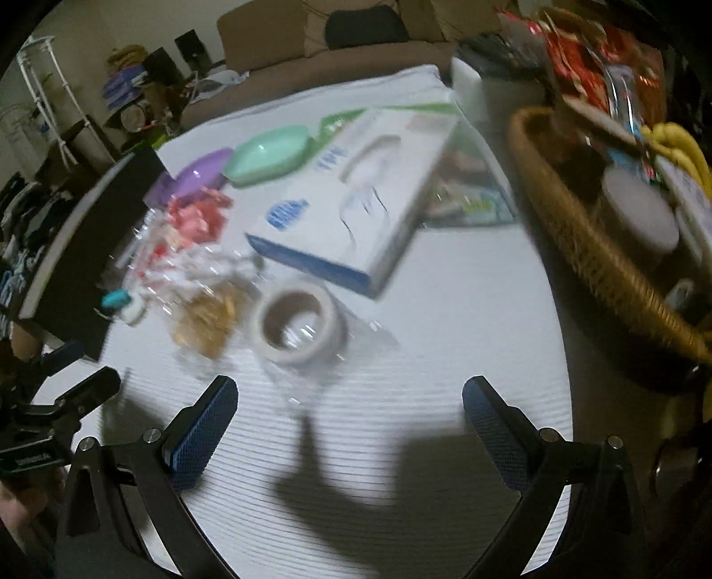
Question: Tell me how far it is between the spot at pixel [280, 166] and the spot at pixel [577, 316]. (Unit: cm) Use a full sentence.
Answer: The 3D distance between the spot at pixel [280, 166] and the spot at pixel [577, 316] comes to 35.3 cm.

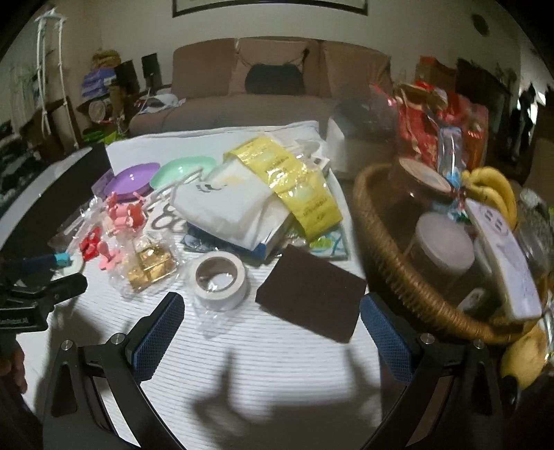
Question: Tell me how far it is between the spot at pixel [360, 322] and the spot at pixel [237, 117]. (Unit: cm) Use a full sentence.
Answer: The 3D distance between the spot at pixel [360, 322] and the spot at pixel [237, 117] comes to 109.1 cm.

